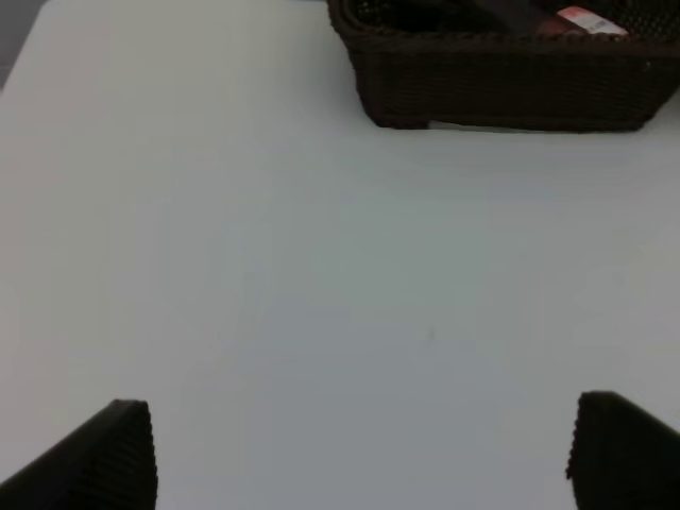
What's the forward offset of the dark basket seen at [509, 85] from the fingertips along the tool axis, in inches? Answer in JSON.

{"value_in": 15.2}

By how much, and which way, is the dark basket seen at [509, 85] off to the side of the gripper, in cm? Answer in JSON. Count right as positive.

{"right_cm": 11.9}

